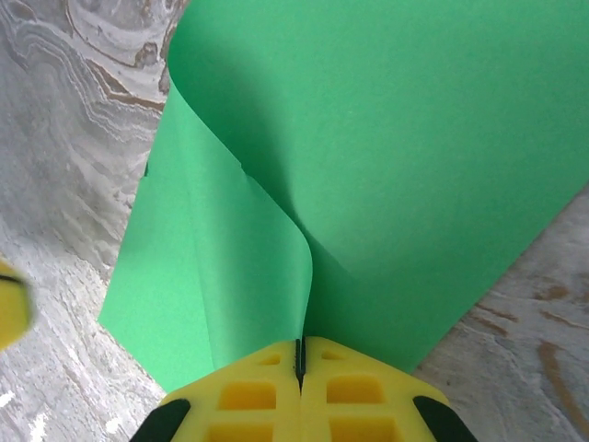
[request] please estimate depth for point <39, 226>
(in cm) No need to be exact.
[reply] 15
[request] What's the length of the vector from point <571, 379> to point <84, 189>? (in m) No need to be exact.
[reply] 0.15
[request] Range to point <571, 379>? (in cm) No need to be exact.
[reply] 7
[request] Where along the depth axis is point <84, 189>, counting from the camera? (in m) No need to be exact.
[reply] 0.13
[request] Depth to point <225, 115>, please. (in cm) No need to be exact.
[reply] 9
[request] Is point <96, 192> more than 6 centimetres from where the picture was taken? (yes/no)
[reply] yes
